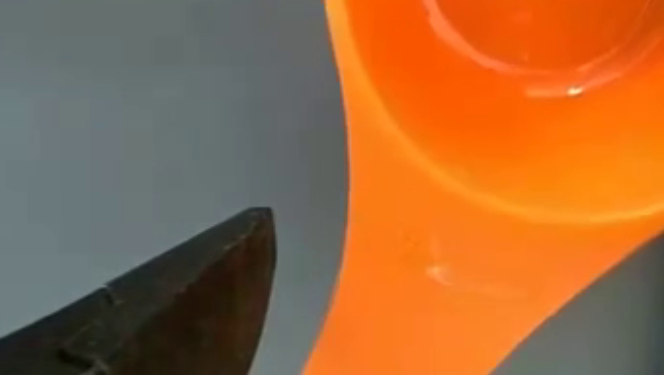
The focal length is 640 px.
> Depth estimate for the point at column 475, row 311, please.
About 108 mm.
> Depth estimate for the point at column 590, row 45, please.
About 121 mm.
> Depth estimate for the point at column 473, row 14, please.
About 124 mm.
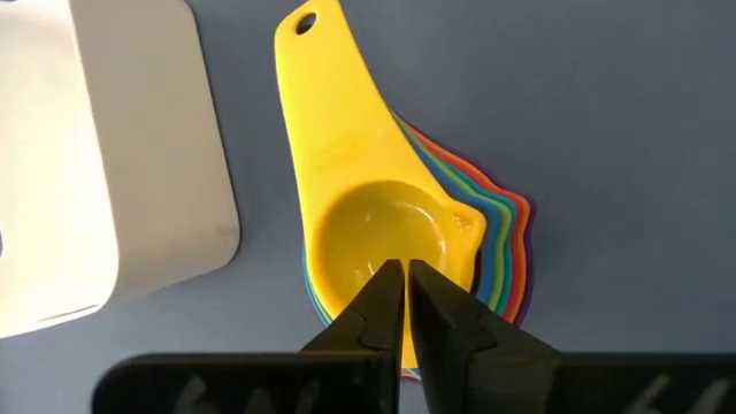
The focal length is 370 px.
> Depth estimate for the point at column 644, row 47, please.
About 150 mm.
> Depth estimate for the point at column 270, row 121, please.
About 217 mm.
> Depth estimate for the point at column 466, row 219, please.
About 110 mm.
